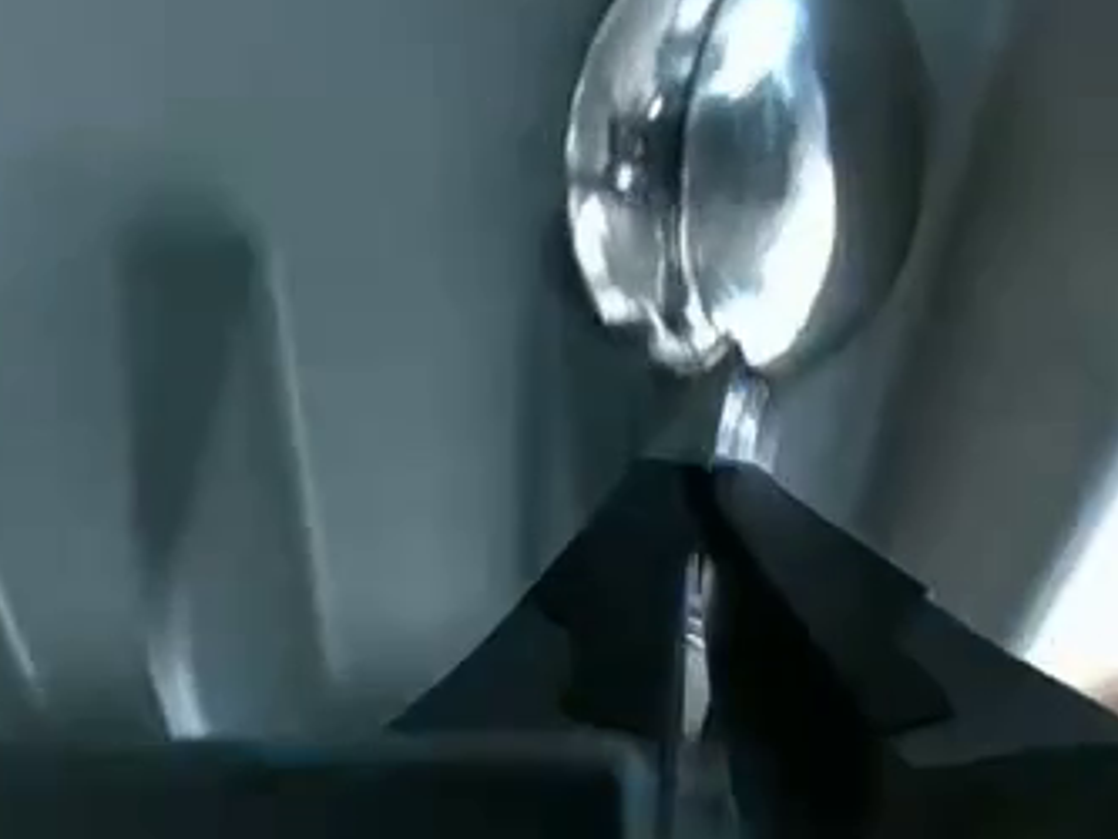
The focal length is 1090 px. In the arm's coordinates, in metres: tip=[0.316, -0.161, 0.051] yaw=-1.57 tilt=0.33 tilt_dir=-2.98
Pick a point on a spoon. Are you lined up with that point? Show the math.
Spoon: pixel (703, 176)
Going straight down, the gripper lands at: (655, 243)
Offset right in the image ≈ 0.006 m
Offset up in the image ≈ 0.010 m
Image right, in the arm's axes = (cos(yaw), sin(yaw)) = (cos(-1.57), sin(-1.57)) = (0.001, -1.000)
Image up, in the arm's axes = (-sin(yaw), cos(yaw)) = (1.000, 0.001)
Move = offset right × image right + offset up × image up = 0.006 × (0.001, -1.000) + 0.010 × (1.000, 0.001) = (0.010, -0.006) m
Target = tip + move = (0.316, -0.161) + (0.010, -0.006) = (0.326, -0.167) m
Length of the move = √(0.010² + (-0.006)²) = 0.012 m
Lined up (within 0.02 m)? 0.012 < 0.02, so yes
